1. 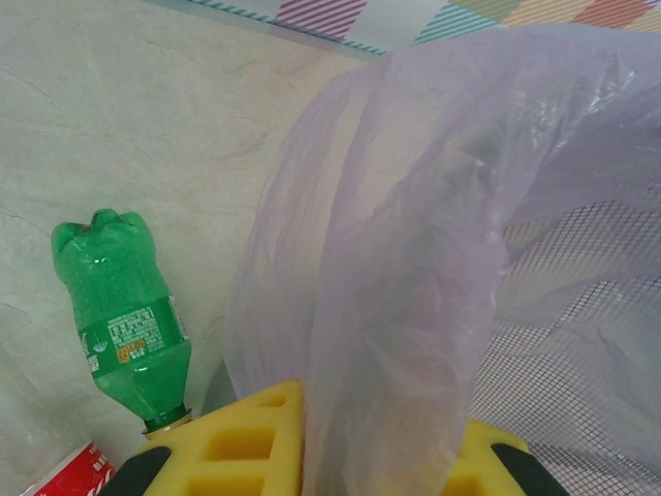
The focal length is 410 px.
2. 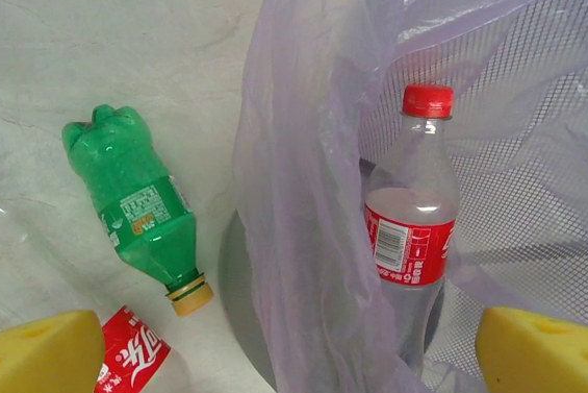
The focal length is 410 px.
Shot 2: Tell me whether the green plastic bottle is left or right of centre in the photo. left
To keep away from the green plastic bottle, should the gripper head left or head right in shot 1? right
